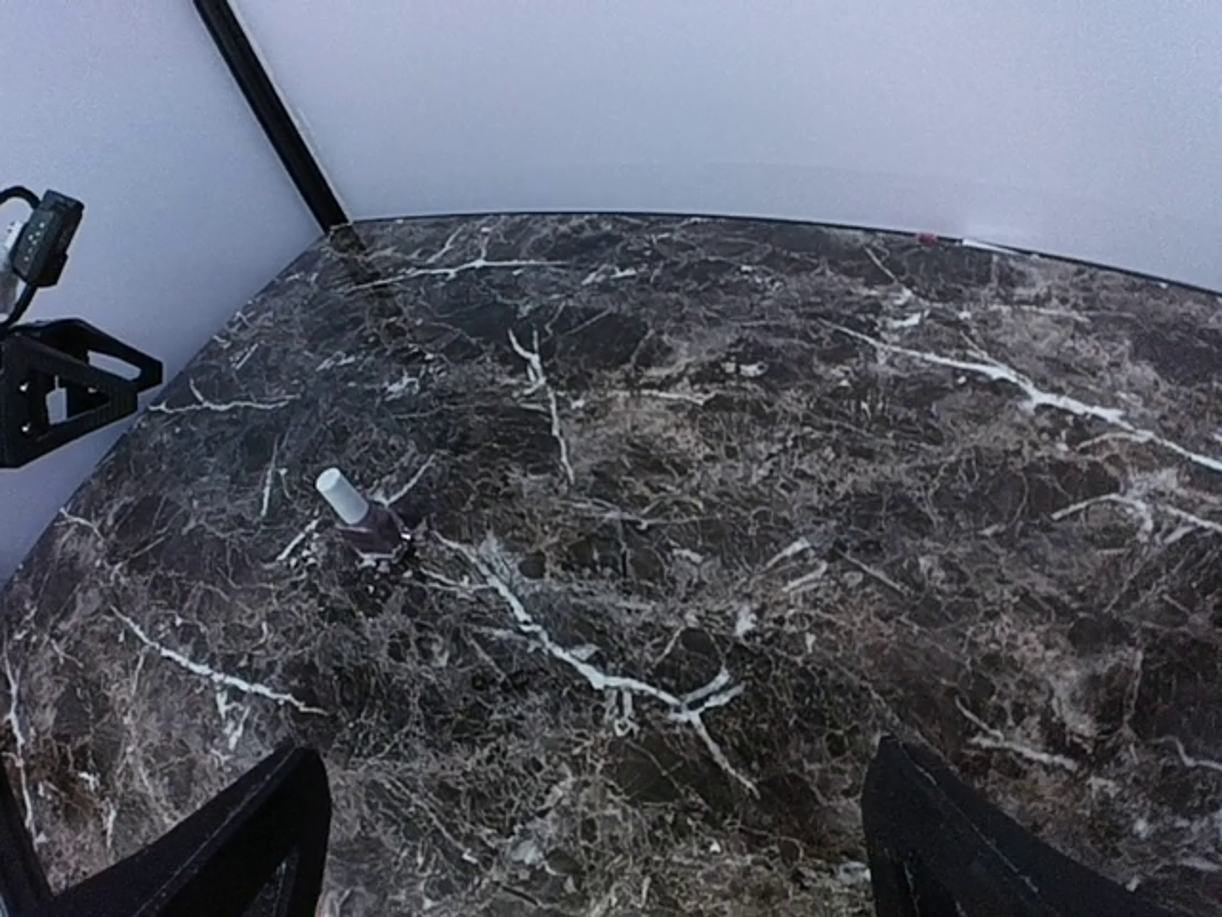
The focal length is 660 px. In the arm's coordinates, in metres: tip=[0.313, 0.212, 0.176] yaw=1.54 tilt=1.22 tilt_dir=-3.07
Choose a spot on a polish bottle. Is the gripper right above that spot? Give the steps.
Polish bottle: pixel (371, 526)
Spot straight below the gripper: (713, 886)
Offset right in the picture ≈ -0.165 m
Offset up in the picture ≈ 0.186 m
Picture right, in the arm's axes = (cos(yaw), sin(yaw)) = (cos(1.54), sin(1.54)) = (0.031, 1.000)
Picture up, in the arm's axes = (-sin(yaw), cos(yaw)) = (-1.000, 0.031)
Move = offset right × picture right + offset up × picture up = -0.165 × (0.031, 1.000) + 0.186 × (-1.000, 0.031) = (-0.191, -0.159) m
Goal = tip + move = (0.313, 0.212) + (-0.191, -0.159) = (0.122, 0.053) m
Distance to move = √((-0.191)² + (-0.159)²) = 0.249 m
Lined up (within 0.02 m)? 0.249 ≥ 0.02, so no
